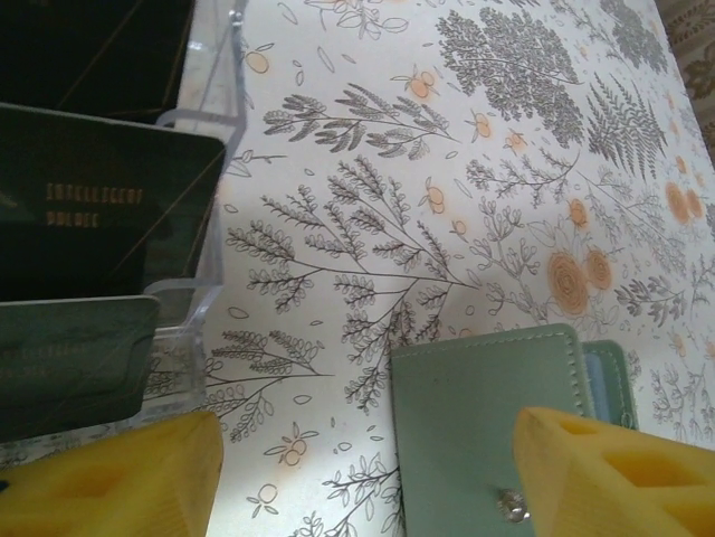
Input: how far away is the card holder at pixel [493, 425] from the camera in this shot
Options: 5.3 in | 7.9 in
Output: 5.3 in
Input: I want to know how far the spot at [508, 171] is from the camera.
Options: 9.9 in | 15.9 in
Output: 9.9 in
Input: The spot at [179, 356] or the spot at [502, 185]: which one is nearer the camera?
Options: the spot at [502, 185] | the spot at [179, 356]
Output: the spot at [179, 356]
Input: Roughly how far is the spot at [464, 297] from the card holder at pixel [493, 425] in the actual scene?
Options: 1.5 in | 3.2 in
Output: 3.2 in
Input: Which one is farther, camera-wise: the spot at [464, 297] or the spot at [366, 402]?
Options: the spot at [464, 297] | the spot at [366, 402]
Output: the spot at [464, 297]
Input: Distance of the spot at [611, 194] from the lens?
Options: 12.6 in | 6.9 in
Output: 12.6 in
